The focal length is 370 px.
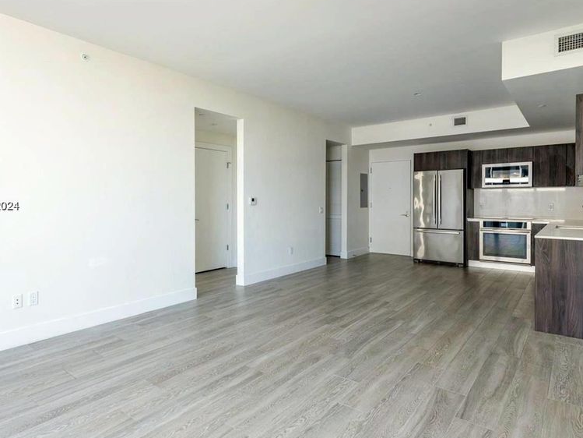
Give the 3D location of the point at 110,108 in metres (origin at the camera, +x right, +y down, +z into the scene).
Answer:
(-1.86, -1.13, 3.64)

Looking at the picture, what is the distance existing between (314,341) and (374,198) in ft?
18.9

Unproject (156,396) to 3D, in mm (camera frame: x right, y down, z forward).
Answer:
(-867, 1130, 2358)

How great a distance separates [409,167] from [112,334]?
22.1 ft

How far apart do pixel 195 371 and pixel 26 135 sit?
2.46 meters

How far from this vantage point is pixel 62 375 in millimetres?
2599

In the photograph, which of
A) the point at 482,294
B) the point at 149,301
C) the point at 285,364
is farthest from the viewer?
the point at 482,294

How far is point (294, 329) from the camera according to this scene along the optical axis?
3.62 m

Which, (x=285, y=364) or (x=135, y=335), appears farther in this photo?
(x=135, y=335)

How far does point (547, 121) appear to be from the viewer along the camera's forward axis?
5.76 m

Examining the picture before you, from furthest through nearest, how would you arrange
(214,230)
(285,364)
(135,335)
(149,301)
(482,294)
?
(214,230) → (482,294) → (149,301) → (135,335) → (285,364)

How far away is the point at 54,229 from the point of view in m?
3.28

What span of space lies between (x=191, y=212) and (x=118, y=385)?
7.73 ft

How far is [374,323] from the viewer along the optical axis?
3819 mm

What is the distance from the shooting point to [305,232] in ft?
21.6

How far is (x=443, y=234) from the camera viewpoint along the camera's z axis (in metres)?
7.31

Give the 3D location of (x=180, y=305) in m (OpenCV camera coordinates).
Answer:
(-1.31, 1.02, 4.31)

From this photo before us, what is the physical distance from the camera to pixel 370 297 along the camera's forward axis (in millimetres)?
4813

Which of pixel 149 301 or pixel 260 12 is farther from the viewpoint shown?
pixel 149 301

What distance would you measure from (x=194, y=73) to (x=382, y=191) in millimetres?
5371

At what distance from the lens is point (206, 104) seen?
15.2 ft

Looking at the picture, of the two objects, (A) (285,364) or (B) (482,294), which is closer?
(A) (285,364)

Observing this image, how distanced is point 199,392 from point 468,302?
3.54 metres
